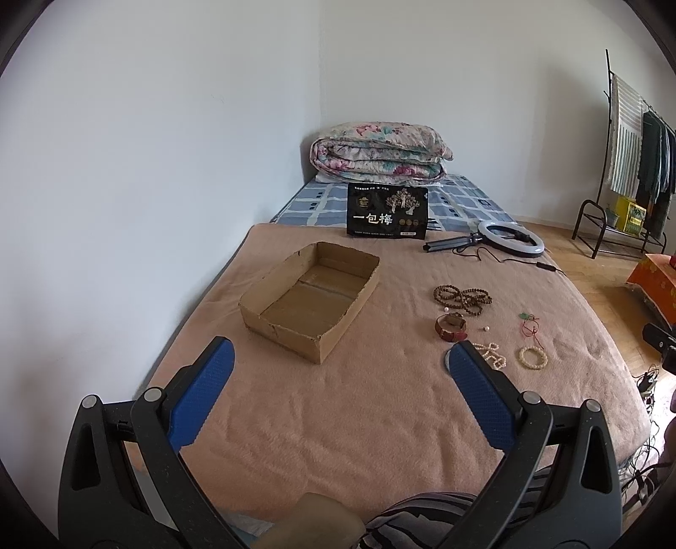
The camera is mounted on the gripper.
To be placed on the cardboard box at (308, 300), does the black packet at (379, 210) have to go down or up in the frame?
down
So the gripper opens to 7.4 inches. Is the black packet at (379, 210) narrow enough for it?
Yep
